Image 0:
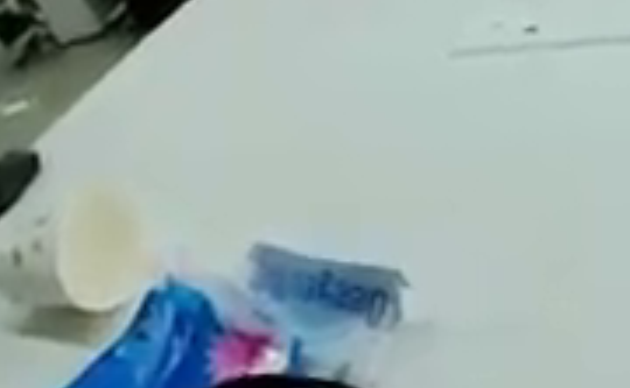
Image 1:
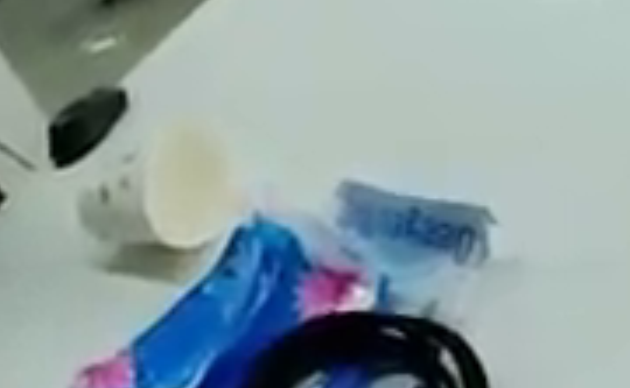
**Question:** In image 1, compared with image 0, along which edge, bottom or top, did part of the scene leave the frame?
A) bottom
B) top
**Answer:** B

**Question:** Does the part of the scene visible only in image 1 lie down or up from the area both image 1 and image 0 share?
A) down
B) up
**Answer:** A

